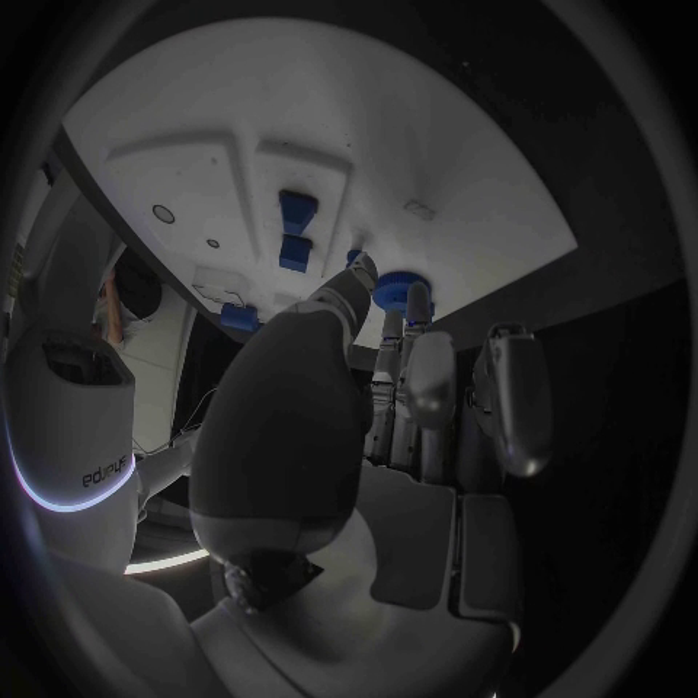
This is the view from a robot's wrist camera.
Which would the camera see as farther away: pixel <197, 346> or pixel <380, 186>?
=> Pixel <197, 346>
Which one is deeper in the image, pixel <464, 181> or pixel <192, 266>?
=> Pixel <192, 266>
how far away is pixel <229, 271> from the camera in this shot
A rough figure will do. Write numbers in words.
=> Two hundred five millimetres
